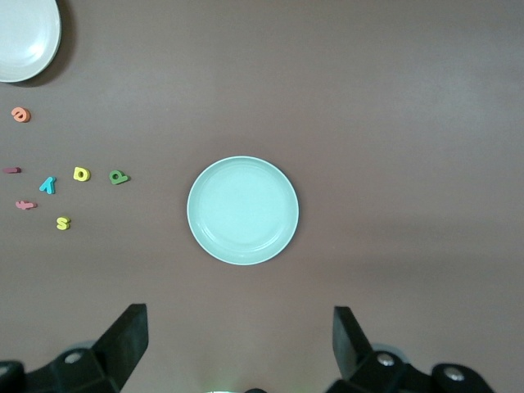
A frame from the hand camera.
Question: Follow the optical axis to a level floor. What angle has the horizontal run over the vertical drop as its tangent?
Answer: 11 deg.

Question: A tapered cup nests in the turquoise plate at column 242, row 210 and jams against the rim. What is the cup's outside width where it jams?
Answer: 7.4 in.

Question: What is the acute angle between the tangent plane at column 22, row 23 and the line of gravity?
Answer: 90 deg.

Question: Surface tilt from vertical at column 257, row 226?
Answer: 88 deg.

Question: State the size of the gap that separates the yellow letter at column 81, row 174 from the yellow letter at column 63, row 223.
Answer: 3.0 in.

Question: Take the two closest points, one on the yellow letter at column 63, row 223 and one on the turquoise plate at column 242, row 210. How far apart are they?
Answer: 9.3 in.

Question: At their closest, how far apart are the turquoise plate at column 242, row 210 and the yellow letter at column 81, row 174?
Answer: 7.6 in.

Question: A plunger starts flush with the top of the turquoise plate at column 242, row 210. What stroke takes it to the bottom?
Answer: 0.7 in.

